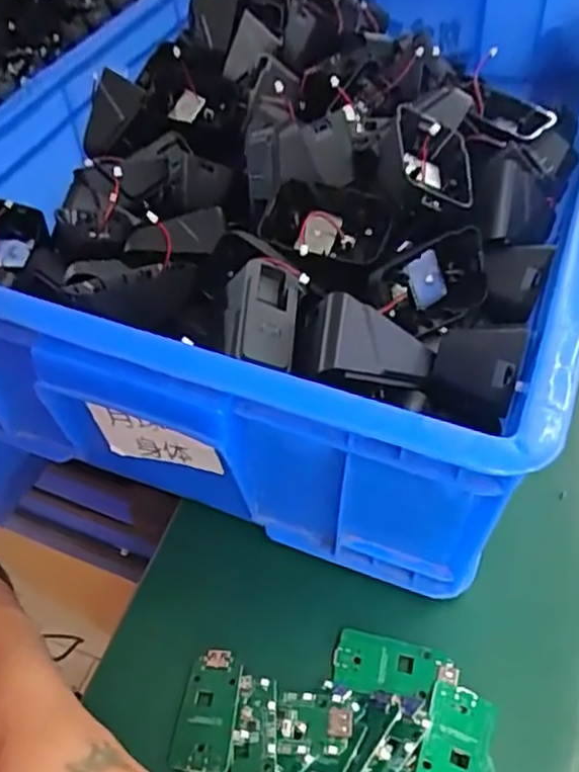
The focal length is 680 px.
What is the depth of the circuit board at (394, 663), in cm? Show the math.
Edge pixels: (332, 654), (457, 684)
Actual size ≈ 6.9 cm
Apparent size = √((457 - 332)² + (684 - 654)²) = 129 px
Distance from the camera = focal length × actual size / apparent size = 680 × 6.9 / 129 = 36.4 cm
